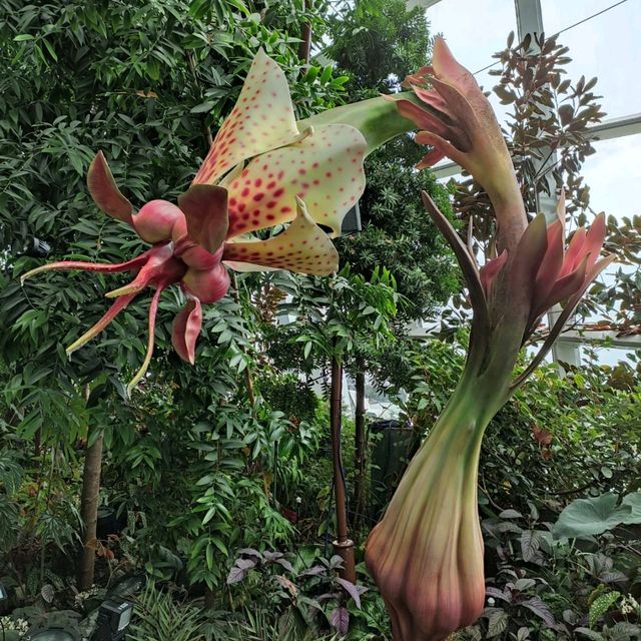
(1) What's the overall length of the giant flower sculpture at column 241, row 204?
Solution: 135.0 centimetres.
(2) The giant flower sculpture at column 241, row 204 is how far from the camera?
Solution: Looks like 249.2 centimetres.
